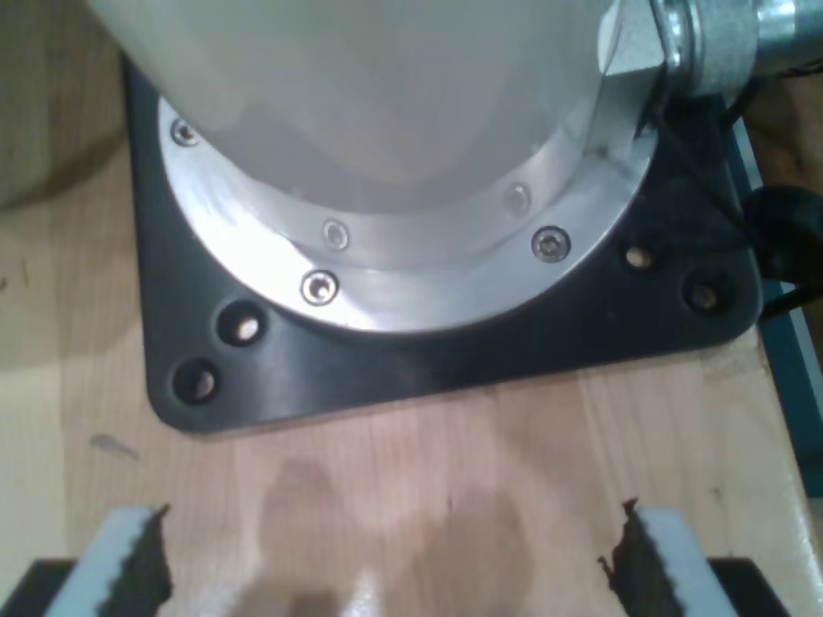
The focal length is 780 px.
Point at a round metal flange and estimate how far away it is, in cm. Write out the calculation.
Location: (467, 279)
Opposite edges: (181, 212), (605, 238)
Span in the image = sqrt((605 - 181)**2 + (238 - 212)**2) = 425 px
Physical span ~ 10.0 cm
Depth = focal length * physical span / span in the image = 780 * 10.0 / 425 = 18.4 cm
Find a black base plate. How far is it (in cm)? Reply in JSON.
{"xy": [615, 311], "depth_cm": 18.6}
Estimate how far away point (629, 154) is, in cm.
18.2
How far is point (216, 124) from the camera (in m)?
0.125
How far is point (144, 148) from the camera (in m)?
0.207
